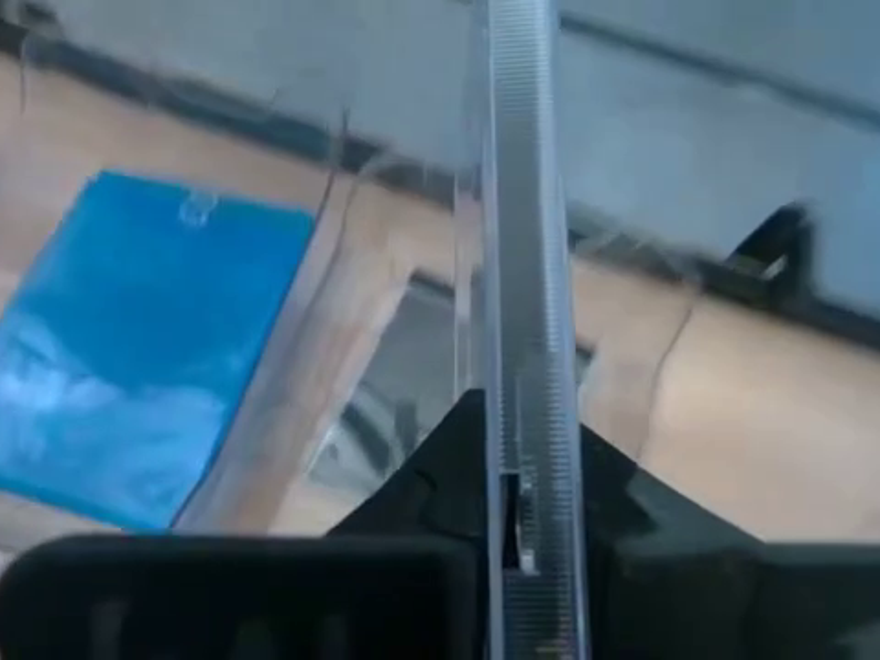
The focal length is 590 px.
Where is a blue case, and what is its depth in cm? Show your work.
Position in the image: (83, 420)
Edges: (40, 499), (194, 190)
Span in the image = √((194 - 40)² + (499 - 190)²) = 345 px
Actual span ≈ 18.7 cm
Distance from the camera = focal length · actual span / span in the image = 590 · 18.7 / 345 = 32.0 cm
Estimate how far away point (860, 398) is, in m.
0.385
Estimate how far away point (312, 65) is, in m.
0.445
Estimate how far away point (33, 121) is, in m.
0.413
